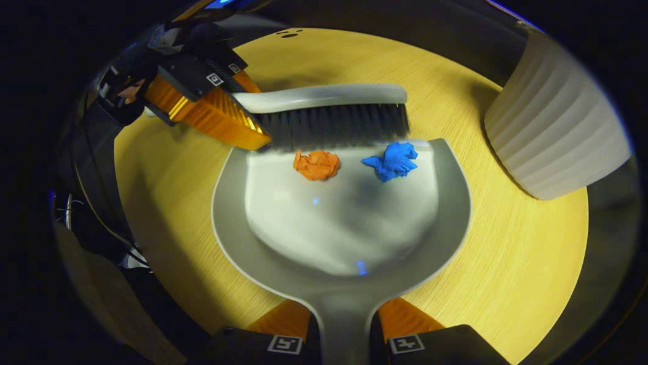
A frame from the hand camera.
### Is the separation between the dustpan at (342, 234) and the camera under 10 cm? Yes or no?
no

### Now determine: the counter at (502, 265) or the spot at pixel (268, 84), which is farther from the camera? Tell me briefly.
The spot at pixel (268, 84) is the more distant one.

### From the camera's point of view, is the spot at pixel (367, 252) or the spot at pixel (375, 159) farther away? Tell me briefly.
The spot at pixel (375, 159) is farther.

